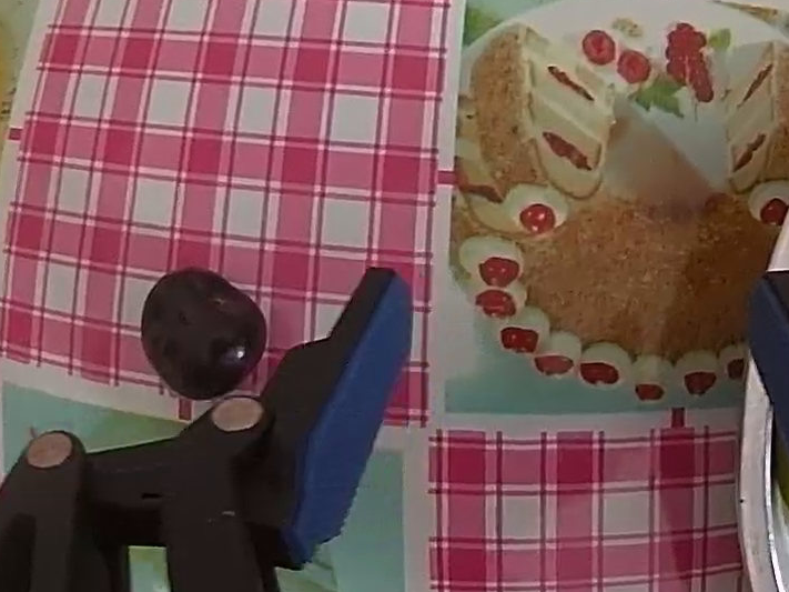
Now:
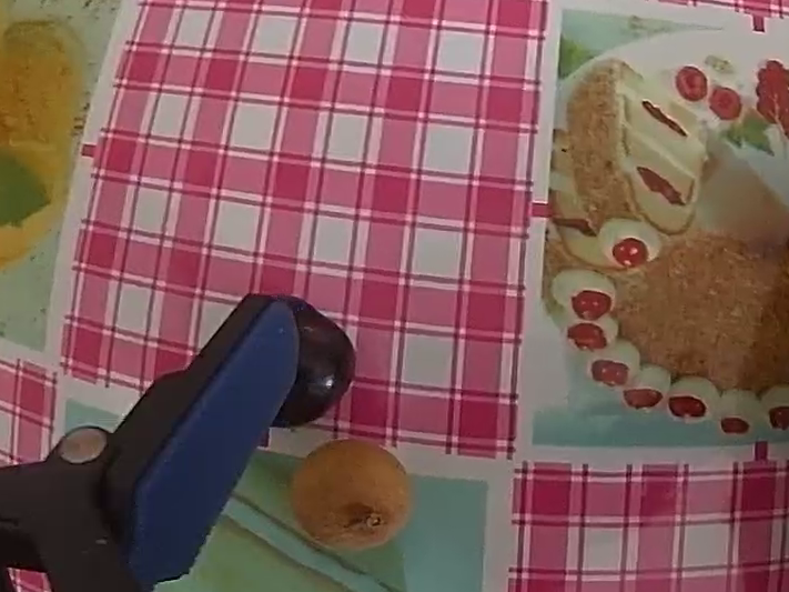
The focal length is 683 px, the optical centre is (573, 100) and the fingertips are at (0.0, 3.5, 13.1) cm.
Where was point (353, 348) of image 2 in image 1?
[265, 319]
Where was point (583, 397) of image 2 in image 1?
[493, 364]
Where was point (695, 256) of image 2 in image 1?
[603, 220]
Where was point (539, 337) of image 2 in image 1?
[448, 304]
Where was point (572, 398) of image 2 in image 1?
[482, 365]
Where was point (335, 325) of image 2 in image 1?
[248, 298]
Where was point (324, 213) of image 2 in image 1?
[237, 187]
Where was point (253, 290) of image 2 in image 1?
[171, 265]
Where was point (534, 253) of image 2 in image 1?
[441, 221]
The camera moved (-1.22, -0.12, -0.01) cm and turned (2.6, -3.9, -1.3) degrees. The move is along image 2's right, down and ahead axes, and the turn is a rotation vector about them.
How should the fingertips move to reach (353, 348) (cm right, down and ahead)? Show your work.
Same point in image 1: (265, 319)
Lens distortion: too large to triangulate
Depth ~ 13.7 cm
Right of the camera ~ -4.8 cm
Down from the camera ~ 5.4 cm
From the fingertips = (right, down, depth) - fingertips = (-4.8, 5.4, 13.7) - (0.0, 3.5, 13.1) = (-4.8, 1.9, 0.6) cm
Is that point where the fingertips would close? no
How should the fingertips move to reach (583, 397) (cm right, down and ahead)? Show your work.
Same point in image 1: (493, 364)
Lens distortion: too large to triangulate
Depth ~ 15.0 cm
Right of the camera ~ 0.2 cm
Down from the camera ~ 7.0 cm
From the fingertips = (right, down, depth) - fingertips = (0.2, 7.0, 15.0) - (0.0, 3.5, 13.1) = (0.2, 3.5, 1.9) cm
Is that point where the fingertips would close? no
